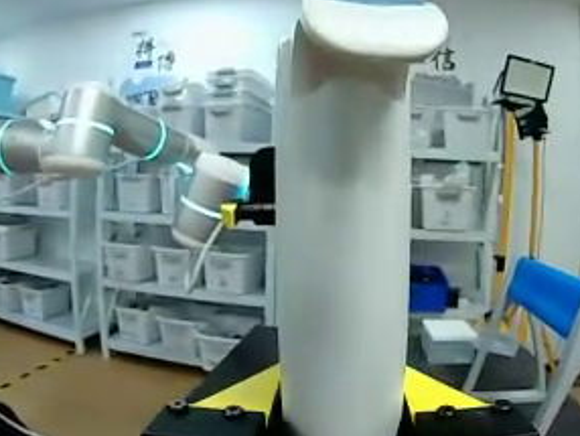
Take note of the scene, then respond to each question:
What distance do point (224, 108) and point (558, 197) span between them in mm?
2183

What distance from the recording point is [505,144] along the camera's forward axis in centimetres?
190.4

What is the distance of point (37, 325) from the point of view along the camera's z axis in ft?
8.870

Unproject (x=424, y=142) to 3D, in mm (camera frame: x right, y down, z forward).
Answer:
(700, -395, 2140)

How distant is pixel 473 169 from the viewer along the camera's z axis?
240.0 centimetres

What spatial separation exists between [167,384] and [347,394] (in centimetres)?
252.8

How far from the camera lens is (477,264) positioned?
2520mm

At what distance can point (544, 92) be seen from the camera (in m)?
1.793

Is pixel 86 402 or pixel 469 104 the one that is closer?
pixel 86 402

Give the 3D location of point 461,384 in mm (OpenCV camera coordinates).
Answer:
(322, 324, 733)

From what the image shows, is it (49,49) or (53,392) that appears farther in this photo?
(49,49)

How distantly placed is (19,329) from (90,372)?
1081 millimetres

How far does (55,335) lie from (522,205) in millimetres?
3336

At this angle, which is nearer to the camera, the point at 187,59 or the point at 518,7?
the point at 518,7

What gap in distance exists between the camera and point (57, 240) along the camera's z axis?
3.193 meters

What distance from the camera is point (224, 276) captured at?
238.0 cm

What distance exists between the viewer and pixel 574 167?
2.383 meters
